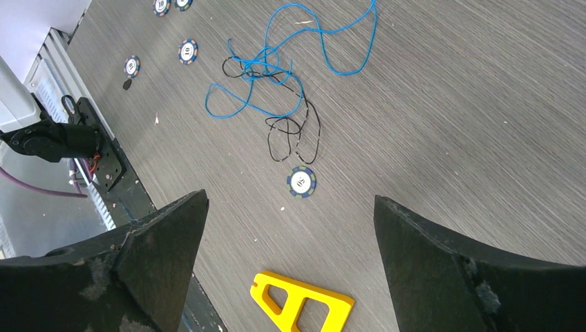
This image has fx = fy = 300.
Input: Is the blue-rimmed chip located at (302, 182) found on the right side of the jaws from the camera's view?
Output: yes
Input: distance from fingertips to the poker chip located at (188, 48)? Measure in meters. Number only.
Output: 0.415
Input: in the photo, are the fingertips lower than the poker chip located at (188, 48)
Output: yes
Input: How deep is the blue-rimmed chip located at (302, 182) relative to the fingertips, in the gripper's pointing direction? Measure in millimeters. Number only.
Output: 142
